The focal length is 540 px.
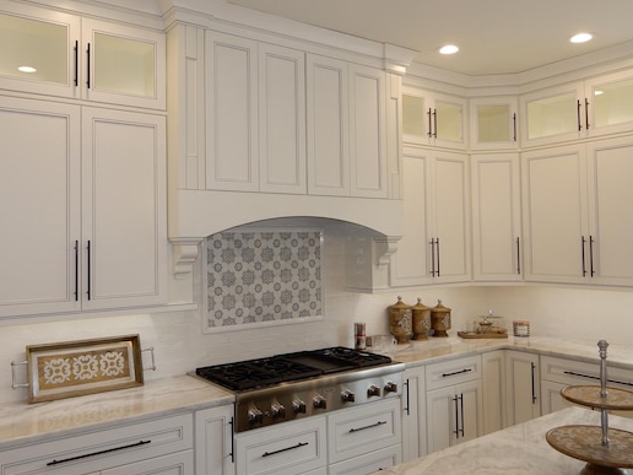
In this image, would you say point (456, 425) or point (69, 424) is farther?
point (456, 425)

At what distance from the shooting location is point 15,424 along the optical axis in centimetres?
218

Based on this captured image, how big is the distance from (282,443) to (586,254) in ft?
7.89

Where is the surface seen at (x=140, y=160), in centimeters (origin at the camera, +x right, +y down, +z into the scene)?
(-86, -38, 260)

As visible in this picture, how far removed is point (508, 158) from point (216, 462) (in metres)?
2.99

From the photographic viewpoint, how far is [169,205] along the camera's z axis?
2.67 metres

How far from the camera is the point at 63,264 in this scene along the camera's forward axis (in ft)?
7.83

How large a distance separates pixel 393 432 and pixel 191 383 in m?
1.24

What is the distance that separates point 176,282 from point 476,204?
2.45 m

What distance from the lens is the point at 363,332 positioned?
365 centimetres

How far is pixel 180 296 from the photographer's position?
274 centimetres

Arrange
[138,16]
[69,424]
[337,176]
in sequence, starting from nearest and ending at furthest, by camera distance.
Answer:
[69,424] < [138,16] < [337,176]

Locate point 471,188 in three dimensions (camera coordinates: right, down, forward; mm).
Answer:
(1187, -377, 4159)

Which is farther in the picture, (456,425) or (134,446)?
(456,425)

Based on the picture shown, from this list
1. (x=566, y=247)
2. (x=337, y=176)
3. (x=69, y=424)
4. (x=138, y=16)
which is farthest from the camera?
(x=566, y=247)

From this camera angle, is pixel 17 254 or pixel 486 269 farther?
pixel 486 269

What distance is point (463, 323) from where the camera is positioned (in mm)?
4502

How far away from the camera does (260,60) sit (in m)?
2.91

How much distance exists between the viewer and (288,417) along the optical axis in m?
2.71

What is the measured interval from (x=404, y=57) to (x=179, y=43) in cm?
154

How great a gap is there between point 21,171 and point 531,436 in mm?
2341

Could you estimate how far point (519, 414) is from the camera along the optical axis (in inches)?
150

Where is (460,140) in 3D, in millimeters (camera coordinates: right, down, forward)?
(1095, -738, 4121)
